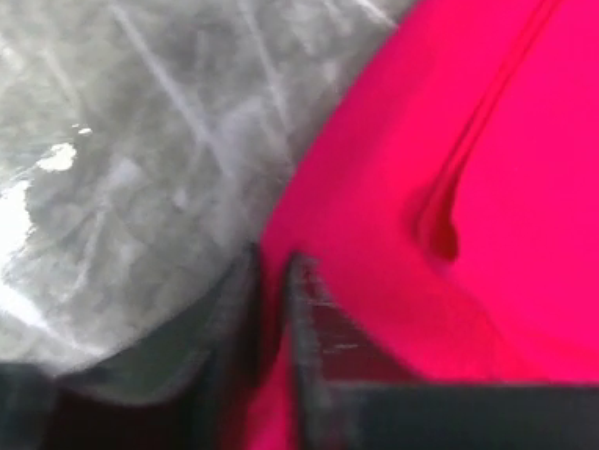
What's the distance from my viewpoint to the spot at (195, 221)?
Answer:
about 15 centimeters
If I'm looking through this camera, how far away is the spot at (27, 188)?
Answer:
about 14 centimeters
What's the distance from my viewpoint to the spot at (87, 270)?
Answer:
about 14 centimeters
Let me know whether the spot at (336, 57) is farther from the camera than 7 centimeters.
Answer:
yes
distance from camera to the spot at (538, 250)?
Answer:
about 17 centimeters
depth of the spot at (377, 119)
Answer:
about 15 centimeters
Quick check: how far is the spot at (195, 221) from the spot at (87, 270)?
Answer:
about 3 centimeters
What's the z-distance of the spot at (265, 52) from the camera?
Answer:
about 14 centimeters
